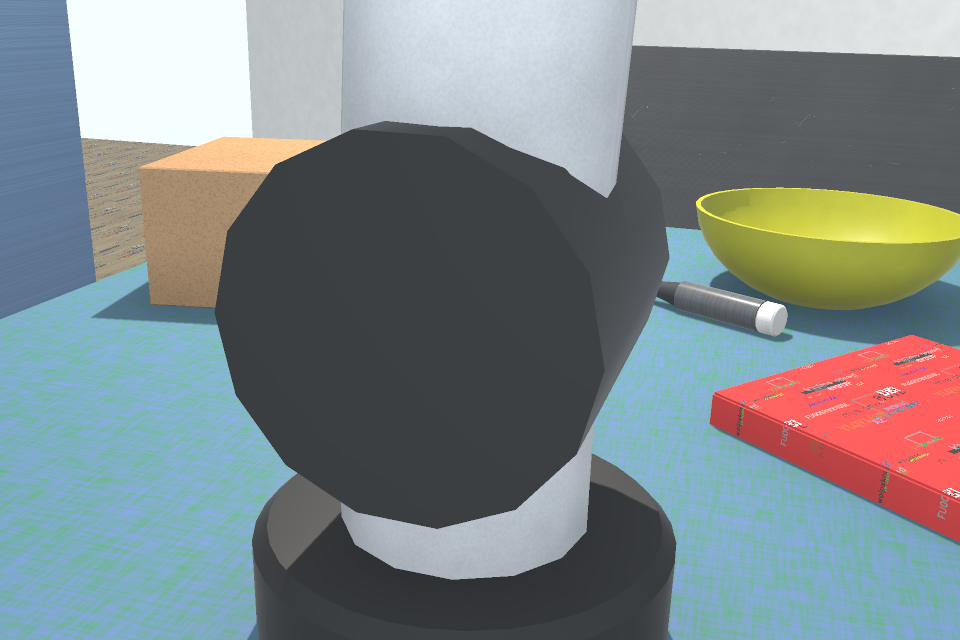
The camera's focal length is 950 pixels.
Less than 9.8 inches from the camera: is that where the marker at (725, 306) is? Yes or no?
No.

I'd like the distance from the camera to the bowl at (824, 260). [inches]
20.3 inches.

Which of the surface at (924, 265) or the surface at (333, 502) is the shorter distance from the camera?
The surface at (333, 502).

The surface at (53, 243) is how far from the camera, in inches?
35.4 inches.

